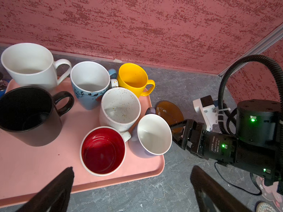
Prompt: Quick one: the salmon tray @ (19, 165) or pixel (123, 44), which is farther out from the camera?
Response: Pixel (123, 44)

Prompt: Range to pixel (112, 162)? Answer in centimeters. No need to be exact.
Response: 28 centimeters

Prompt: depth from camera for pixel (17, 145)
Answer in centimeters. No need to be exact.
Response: 23 centimeters

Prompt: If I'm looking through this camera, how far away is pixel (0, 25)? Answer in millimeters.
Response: 296 millimeters

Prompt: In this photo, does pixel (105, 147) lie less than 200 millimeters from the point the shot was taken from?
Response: Nope

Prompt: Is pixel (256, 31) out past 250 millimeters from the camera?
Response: Yep

